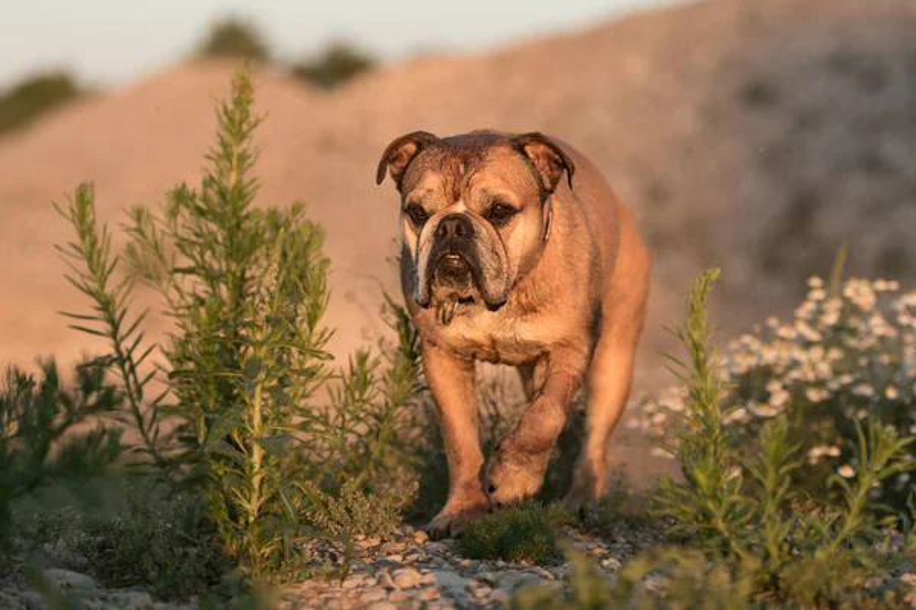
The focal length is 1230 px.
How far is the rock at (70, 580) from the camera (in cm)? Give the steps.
Edge pixels: (44, 574), (96, 584)
Actual size ≈ 20.6 cm
Apparent size = √((96 - 44)² + (584 - 574)²) = 53 px
Depth = focal length × actual size / apparent size = 1230 × 20.6 / 53 = 478.1 cm
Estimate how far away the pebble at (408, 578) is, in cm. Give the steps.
Edge pixels: (391, 578), (422, 578)
Actual size ≈ 12.3 cm
Apparent size = 422 - 391 = 31 px
Depth = focal length × actual size / apparent size = 1230 × 12.3 / 31 = 488.0 cm
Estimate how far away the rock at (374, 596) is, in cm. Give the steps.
Edge pixels: (359, 599), (386, 592)
Actual size ≈ 10.5 cm
Apparent size = √((386 - 359)² + (599 - 592)²) = 28 px
Depth = focal length × actual size / apparent size = 1230 × 10.5 / 28 = 461.2 cm
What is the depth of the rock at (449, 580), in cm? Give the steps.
Edge pixels: (431, 574), (466, 584)
Actual size ≈ 14.7 cm
Apparent size = √((466 - 431)² + (584 - 574)²) = 36 px
Depth = focal length × actual size / apparent size = 1230 × 14.7 / 36 = 502.2 cm
